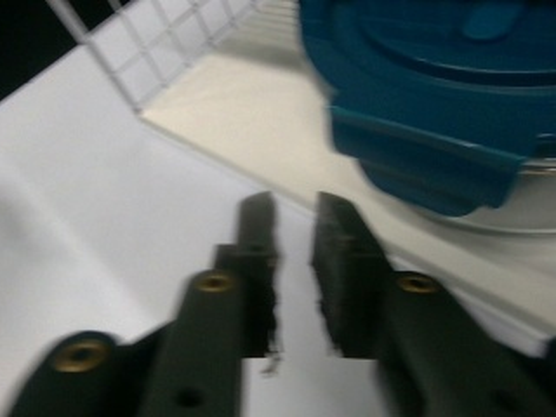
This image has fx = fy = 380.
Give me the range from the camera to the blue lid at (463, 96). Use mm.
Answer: The depth is 97 millimeters.
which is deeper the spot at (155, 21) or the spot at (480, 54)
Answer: Probably the spot at (155, 21).
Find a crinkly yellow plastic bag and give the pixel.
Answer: I can't find the crinkly yellow plastic bag in this picture.
